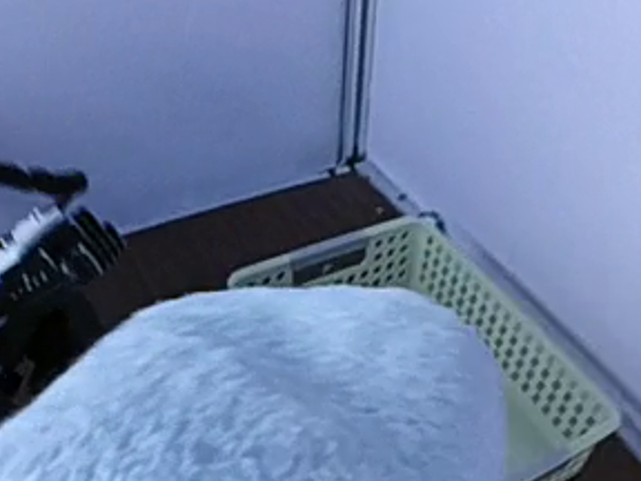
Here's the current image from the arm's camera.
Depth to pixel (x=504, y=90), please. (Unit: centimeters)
69.9 centimeters

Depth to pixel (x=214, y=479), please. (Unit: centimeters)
9.1 centimeters

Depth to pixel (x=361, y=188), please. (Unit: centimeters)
89.6 centimeters

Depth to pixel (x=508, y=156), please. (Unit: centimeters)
72.2 centimeters

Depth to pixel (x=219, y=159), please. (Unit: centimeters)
93.2 centimeters

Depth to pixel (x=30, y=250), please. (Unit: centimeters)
26.2 centimeters

